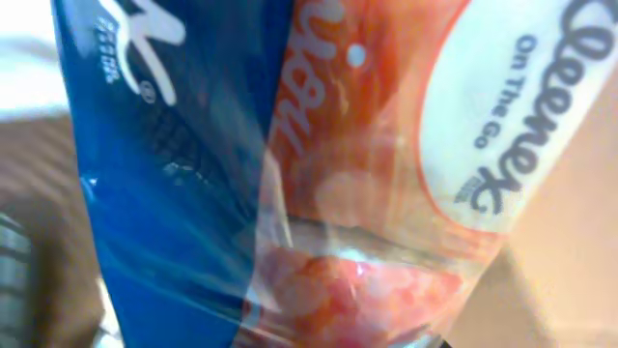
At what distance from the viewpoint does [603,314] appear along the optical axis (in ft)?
1.320

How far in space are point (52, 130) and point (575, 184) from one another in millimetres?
750

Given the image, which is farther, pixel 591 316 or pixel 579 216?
pixel 579 216

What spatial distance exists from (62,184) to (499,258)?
586mm

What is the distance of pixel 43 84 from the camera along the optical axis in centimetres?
40.6

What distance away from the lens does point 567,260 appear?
42.7 centimetres

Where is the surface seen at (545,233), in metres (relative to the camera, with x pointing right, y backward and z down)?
(0.338, -0.439, 0.086)

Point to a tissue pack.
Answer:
(319, 174)

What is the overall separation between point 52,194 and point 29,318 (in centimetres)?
14.5

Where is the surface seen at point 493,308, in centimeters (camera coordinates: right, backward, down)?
(23.7, -39.2, 17.2)

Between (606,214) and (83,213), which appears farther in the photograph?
(606,214)

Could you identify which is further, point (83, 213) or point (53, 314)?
point (83, 213)

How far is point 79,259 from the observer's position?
368 mm

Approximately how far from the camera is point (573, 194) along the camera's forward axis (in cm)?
45.3

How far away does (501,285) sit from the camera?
40.5cm

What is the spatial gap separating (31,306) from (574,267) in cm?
66.7

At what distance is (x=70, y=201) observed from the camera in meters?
0.394

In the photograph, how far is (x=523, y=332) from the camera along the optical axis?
0.384 meters
